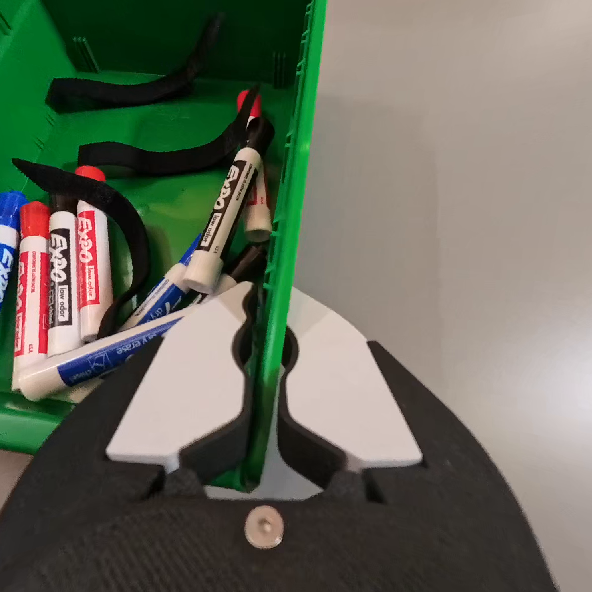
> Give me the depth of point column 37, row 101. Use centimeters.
It's roughly 21.4 centimeters from the lens.
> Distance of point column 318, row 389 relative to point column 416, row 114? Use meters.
It comes to 0.263 meters.
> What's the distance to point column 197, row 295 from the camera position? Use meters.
Its depth is about 0.184 meters.
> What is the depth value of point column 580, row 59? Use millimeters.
Its depth is about 299 millimeters.
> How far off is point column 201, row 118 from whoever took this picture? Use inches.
That's 9.6 inches.
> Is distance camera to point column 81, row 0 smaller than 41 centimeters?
yes
